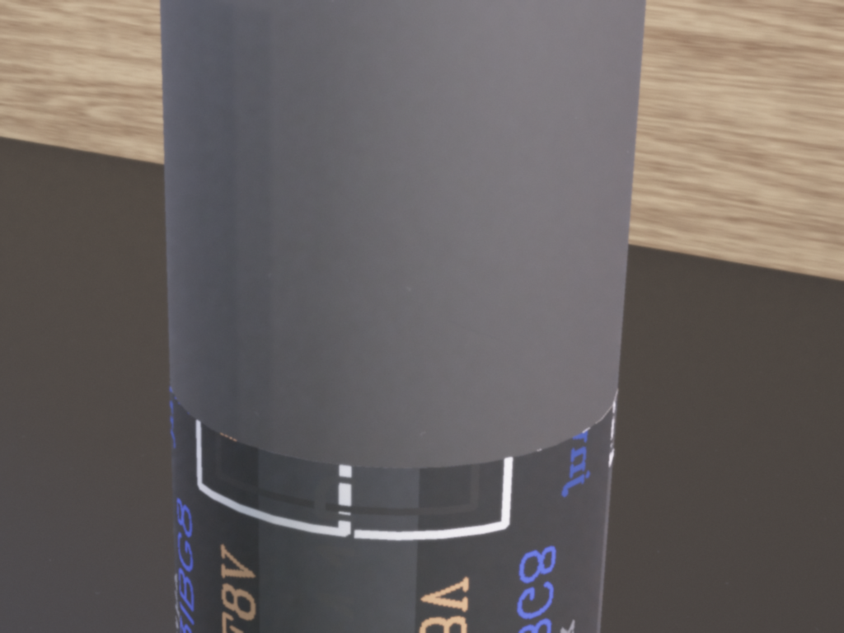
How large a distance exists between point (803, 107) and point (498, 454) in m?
2.79

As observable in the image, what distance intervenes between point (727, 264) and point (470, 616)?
9.356 feet

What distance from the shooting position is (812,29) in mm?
2906

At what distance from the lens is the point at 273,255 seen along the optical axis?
10.73 inches

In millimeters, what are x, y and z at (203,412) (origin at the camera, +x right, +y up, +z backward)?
(-40, -17, -295)

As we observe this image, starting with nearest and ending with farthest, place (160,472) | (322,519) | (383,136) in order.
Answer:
(383,136), (322,519), (160,472)

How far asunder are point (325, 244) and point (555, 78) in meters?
0.05

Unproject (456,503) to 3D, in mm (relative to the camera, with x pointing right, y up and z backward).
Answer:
(6, -33, -284)

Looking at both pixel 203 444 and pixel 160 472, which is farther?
pixel 160 472

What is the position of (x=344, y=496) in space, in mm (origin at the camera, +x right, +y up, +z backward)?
(-14, -31, -283)

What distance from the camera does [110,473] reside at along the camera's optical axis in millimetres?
2156

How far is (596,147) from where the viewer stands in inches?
10.92

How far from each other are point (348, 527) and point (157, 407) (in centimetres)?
211.8

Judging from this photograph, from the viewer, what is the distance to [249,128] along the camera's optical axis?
0.27 metres

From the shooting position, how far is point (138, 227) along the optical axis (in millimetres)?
3203

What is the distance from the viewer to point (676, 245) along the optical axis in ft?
10.33

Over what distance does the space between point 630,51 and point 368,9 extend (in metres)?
0.05

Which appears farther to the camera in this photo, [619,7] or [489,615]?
[489,615]

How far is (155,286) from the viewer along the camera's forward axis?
2874 mm

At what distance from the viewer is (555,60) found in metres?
0.26

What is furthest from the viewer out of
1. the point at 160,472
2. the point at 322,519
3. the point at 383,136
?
the point at 160,472

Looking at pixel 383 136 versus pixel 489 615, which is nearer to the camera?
pixel 383 136

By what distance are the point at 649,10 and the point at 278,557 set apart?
9.347ft
